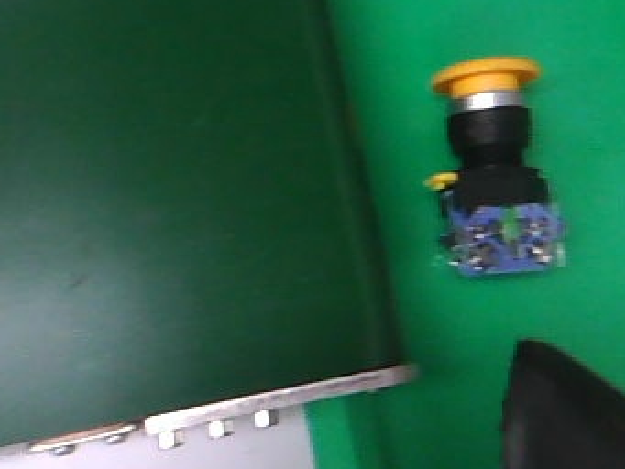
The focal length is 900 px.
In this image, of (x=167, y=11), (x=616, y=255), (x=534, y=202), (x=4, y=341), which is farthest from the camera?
(x=616, y=255)

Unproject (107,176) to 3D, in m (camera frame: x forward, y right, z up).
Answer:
(0.270, -0.062, 0.017)

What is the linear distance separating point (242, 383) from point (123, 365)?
3.5cm

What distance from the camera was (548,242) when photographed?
324 millimetres

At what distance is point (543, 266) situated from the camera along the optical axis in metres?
0.32

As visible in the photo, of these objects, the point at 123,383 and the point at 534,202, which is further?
the point at 534,202

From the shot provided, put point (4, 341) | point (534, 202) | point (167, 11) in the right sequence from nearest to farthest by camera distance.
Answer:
1. point (4, 341)
2. point (167, 11)
3. point (534, 202)

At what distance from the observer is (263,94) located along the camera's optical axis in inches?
11.05

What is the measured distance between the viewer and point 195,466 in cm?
32.2

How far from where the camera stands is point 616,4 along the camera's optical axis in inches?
14.78

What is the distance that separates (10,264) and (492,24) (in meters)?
0.21

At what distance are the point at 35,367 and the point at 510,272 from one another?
0.16 metres

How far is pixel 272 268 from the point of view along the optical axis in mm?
271

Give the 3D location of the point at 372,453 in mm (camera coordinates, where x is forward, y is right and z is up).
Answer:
(318, 20, -74)

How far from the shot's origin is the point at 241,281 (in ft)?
0.88

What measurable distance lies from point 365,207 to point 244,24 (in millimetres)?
70

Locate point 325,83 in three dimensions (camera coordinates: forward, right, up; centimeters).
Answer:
(28.4, 0.4, 4.8)

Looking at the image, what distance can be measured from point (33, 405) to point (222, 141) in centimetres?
9.6

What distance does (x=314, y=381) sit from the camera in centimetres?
26.6

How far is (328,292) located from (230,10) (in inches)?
3.73

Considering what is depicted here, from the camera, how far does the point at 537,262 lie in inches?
12.71

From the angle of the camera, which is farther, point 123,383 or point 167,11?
point 167,11
